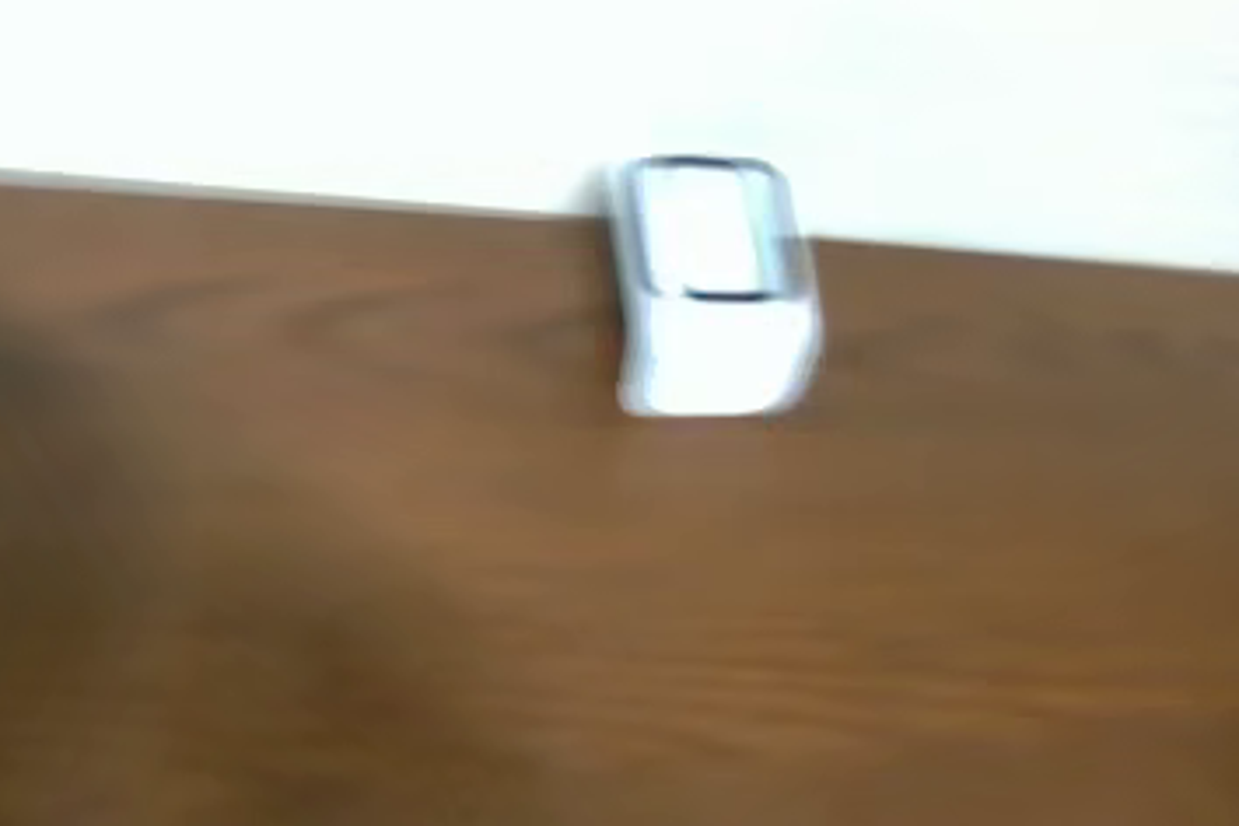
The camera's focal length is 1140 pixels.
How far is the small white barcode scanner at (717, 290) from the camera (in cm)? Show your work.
Physical size ≈ 13.2 cm
Edge pixels: (712, 159), (723, 415)
Size in pixels = √((723 − 712)² + (415 − 159)²) = 256 px
Depth = focal length × physical size / size in pixels = 1140 × 13.2 / 256 = 58.8 cm
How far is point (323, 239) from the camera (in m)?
0.610
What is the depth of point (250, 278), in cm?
58.0
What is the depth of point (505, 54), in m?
0.579
